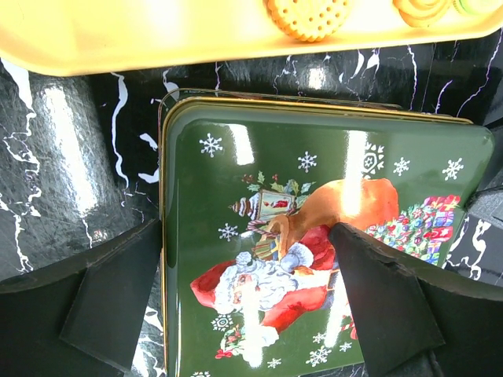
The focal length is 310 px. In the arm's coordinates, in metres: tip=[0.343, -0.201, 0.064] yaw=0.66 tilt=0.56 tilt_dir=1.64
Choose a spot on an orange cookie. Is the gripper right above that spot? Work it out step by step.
Orange cookie: pixel (308, 20)
Where the gripper would land: (248, 231)
Offset right in the picture ≈ 0.044 m
Offset up in the picture ≈ 0.096 m
Picture right, in the arm's axes = (cos(yaw), sin(yaw)) = (cos(0.66), sin(0.66)) = (0.790, 0.613)
Picture up, in the arm's axes = (-sin(yaw), cos(yaw)) = (-0.613, 0.790)
Move = offset right * picture right + offset up * picture up = 0.044 * (0.790, 0.613) + 0.096 * (-0.613, 0.790) = (-0.024, 0.103) m
New position = tip + move = (0.343, -0.201) + (-0.024, 0.103) = (0.319, -0.098) m
Length of the move = sqrt((-0.024)^2 + 0.103^2) = 0.106 m
Lined up (within 0.02 m)? 0.106 >= 0.02, so no
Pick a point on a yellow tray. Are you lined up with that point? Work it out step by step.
Yellow tray: pixel (51, 37)
Where the gripper would land: (248, 231)
Offset right in the picture ≈ -0.077 m
Offset up in the picture ≈ 0.085 m
Picture right, in the arm's axes = (cos(yaw), sin(yaw)) = (cos(0.66), sin(0.66)) = (0.790, 0.613)
Picture up, in the arm's axes = (-sin(yaw), cos(yaw)) = (-0.613, 0.790)
Move = offset right * picture right + offset up * picture up = -0.077 * (0.790, 0.613) + 0.085 * (-0.613, 0.790) = (-0.113, 0.020) m
New position = tip + move = (0.343, -0.201) + (-0.113, 0.020) = (0.230, -0.181) m
Length of the move = sqrt((-0.113)^2 + 0.020^2) = 0.115 m
Lined up (within 0.02 m)? 0.115 >= 0.02, so no
